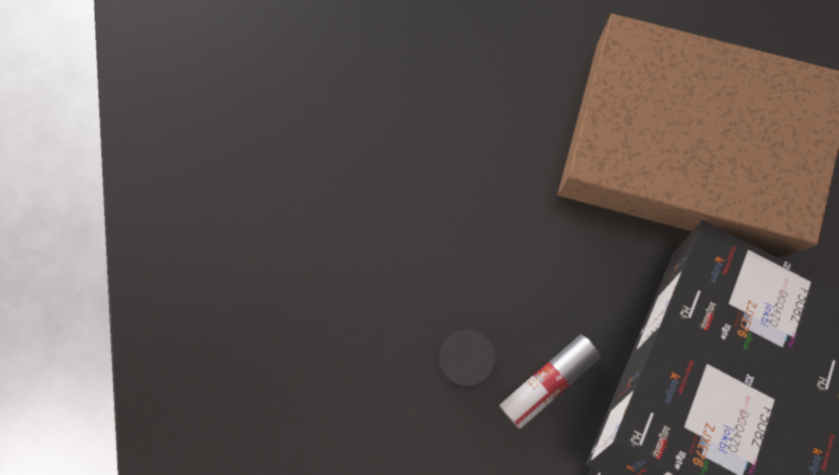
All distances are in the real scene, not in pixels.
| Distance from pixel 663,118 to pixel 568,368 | 16 centimeters |
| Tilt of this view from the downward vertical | 9 deg |
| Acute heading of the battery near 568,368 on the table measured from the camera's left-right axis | 40 deg |
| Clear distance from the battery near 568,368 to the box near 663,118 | 8 centimeters |
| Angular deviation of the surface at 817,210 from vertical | 89 deg |
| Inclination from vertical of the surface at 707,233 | 67 deg |
